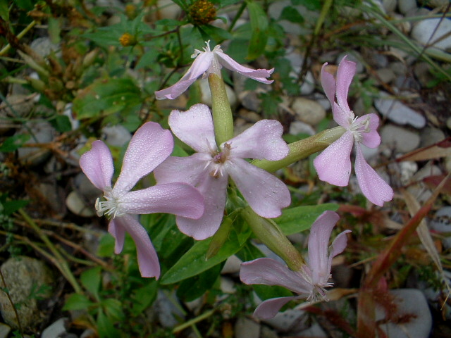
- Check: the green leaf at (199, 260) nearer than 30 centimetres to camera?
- yep
